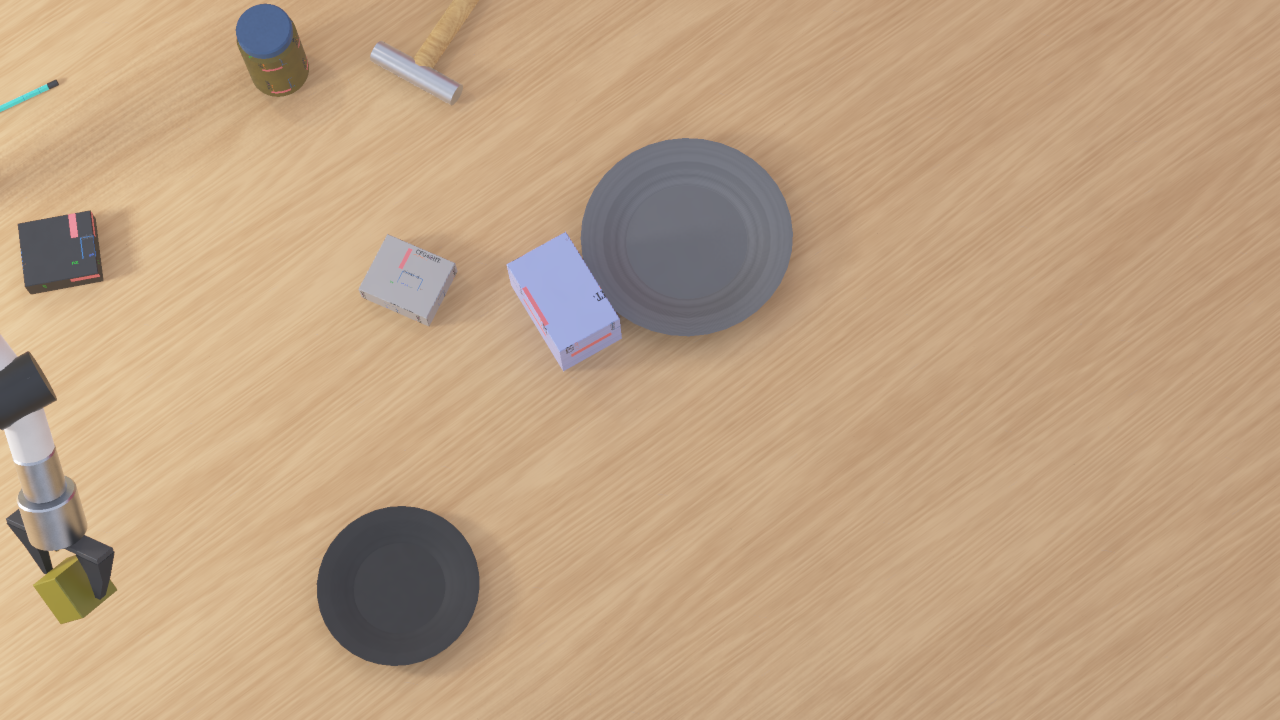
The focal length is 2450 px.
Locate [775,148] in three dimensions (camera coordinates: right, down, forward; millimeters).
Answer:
(154, -241, 2784)

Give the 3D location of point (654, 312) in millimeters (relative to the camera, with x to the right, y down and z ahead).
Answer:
(16, -53, 2712)

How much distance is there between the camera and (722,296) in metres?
2.722

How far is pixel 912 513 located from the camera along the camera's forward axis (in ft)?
8.681

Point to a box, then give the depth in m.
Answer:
(564, 301), 2.661 m

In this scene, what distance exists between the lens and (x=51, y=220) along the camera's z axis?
2.752m

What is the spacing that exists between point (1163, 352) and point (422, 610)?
2.819 feet

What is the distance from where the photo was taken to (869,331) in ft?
8.898

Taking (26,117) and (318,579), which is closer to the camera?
(318,579)

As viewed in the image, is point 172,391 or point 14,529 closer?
point 14,529

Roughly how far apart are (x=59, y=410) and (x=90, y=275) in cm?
15.5

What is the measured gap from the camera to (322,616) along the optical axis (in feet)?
8.568

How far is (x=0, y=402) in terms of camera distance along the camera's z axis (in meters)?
2.239

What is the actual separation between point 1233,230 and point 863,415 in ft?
1.543

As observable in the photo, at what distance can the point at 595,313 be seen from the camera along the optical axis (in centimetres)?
265.5

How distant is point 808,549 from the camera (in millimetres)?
2637

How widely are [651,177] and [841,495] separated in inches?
16.69

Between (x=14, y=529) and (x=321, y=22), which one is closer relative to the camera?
(x=14, y=529)

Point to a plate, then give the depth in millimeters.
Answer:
(398, 585), 2633 millimeters
